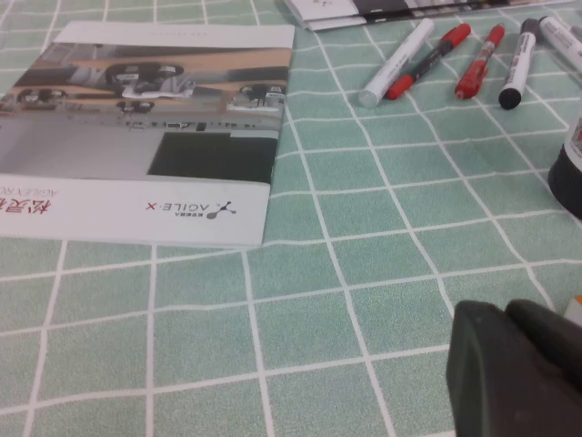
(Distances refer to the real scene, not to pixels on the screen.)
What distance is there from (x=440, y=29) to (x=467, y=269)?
0.309 m

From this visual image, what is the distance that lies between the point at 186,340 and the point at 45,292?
0.081 m

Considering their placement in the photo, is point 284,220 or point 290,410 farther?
point 284,220

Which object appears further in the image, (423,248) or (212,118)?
(212,118)

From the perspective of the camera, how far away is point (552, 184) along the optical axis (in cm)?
34.0

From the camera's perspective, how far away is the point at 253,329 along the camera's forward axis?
10.34 inches

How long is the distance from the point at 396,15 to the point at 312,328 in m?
0.374

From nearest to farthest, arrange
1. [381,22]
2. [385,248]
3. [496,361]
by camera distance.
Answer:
1. [496,361]
2. [385,248]
3. [381,22]

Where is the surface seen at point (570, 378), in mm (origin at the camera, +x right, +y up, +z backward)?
(43, -23, -84)

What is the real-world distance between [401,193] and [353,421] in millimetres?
156

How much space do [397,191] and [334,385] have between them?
14.3cm

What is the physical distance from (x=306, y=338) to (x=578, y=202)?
18.2cm

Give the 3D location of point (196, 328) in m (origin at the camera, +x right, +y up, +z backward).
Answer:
(-0.042, -0.049, -0.263)

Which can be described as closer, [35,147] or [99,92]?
[35,147]

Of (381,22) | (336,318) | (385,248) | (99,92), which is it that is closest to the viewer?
(336,318)

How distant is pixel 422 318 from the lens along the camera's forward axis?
0.268 meters

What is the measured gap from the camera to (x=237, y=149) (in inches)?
14.49

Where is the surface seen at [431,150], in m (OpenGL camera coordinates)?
(0.098, 0.050, -0.372)

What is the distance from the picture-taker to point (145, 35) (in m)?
0.505

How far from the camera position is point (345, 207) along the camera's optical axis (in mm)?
329

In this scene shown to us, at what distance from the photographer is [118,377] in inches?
9.60

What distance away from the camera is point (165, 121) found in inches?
15.57

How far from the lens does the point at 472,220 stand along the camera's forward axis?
32.1 centimetres
